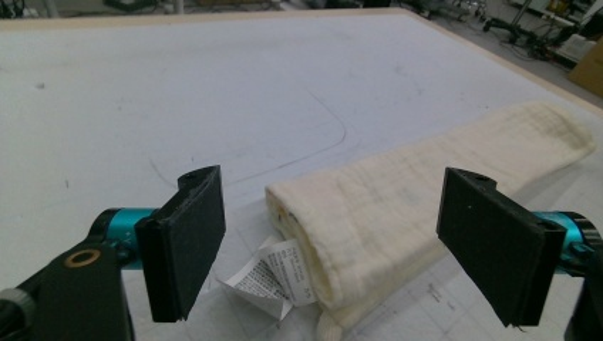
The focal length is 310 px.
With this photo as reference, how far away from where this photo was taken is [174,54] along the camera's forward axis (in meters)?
0.28

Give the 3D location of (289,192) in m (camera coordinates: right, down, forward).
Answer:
(-0.006, 0.011, 0.158)

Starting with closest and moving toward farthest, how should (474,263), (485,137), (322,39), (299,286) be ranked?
(474,263) → (299,286) → (485,137) → (322,39)

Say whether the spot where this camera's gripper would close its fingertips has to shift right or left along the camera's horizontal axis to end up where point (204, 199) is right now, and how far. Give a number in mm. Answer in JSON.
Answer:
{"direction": "left", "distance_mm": 36}

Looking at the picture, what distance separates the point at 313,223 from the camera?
0.14 metres

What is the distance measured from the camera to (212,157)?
0.20m

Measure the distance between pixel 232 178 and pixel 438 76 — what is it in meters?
0.29

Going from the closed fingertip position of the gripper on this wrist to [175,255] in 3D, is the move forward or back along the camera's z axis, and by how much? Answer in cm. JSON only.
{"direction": "back", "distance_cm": 4.6}

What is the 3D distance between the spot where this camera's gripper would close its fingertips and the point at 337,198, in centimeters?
5.5

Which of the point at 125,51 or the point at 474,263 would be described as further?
the point at 125,51

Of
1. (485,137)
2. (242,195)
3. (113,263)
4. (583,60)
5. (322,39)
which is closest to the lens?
(113,263)

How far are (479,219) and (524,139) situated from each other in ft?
0.74

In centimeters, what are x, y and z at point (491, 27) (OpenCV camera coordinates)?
(190.7, -144.0, 307.9)

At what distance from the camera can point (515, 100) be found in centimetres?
35.6

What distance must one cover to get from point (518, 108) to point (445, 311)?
221 millimetres

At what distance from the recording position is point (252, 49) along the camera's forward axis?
0.32 meters

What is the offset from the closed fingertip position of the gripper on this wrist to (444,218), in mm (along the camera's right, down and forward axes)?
(36, 8, -15)

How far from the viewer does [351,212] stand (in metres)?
0.16

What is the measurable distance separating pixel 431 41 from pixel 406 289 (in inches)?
15.94

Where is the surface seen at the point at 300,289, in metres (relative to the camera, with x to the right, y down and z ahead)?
(0.000, 0.053, 0.137)

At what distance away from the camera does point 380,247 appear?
5.87 inches

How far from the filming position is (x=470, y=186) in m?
0.09

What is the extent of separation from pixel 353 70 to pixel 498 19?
3549 mm

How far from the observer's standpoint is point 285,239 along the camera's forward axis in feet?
0.54

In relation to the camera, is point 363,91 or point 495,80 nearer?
point 363,91

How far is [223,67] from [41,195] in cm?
17.6
